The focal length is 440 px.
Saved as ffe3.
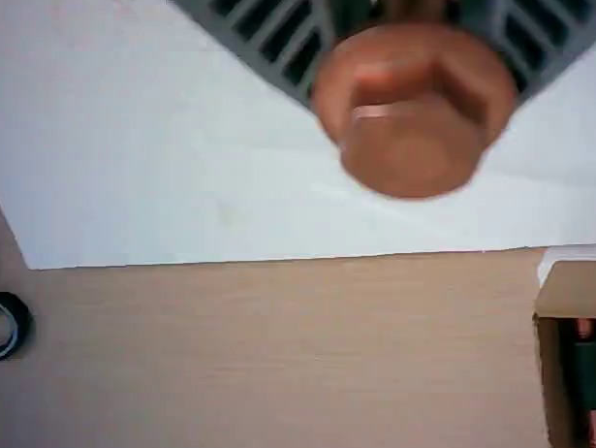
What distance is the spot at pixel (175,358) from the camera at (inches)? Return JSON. {"value_in": 11.6}
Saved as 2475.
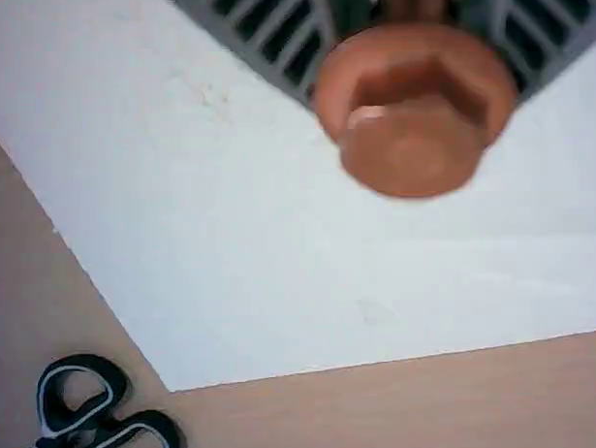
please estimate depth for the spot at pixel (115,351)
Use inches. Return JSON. {"value_in": 8.8}
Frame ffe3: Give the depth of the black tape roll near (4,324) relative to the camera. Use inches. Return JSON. {"value_in": 10.8}
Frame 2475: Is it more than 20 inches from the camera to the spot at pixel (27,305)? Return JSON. {"value": false}
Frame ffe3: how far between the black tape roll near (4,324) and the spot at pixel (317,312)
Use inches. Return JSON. {"value_in": 7.7}
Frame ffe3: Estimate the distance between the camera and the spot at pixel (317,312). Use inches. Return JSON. {"value_in": 11.4}
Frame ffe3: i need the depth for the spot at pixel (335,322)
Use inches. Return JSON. {"value_in": 11.4}
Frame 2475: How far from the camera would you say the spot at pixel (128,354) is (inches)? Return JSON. {"value_in": 8.8}
